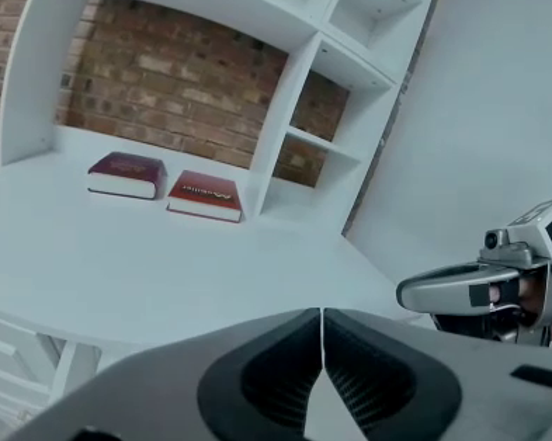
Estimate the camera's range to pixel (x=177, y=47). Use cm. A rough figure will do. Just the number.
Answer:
57
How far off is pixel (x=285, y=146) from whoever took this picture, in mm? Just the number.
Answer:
798
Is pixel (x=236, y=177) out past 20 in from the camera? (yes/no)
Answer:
yes
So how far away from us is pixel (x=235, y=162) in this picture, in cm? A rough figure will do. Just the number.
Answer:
78
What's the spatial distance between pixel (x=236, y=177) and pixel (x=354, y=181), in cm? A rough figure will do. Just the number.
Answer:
39
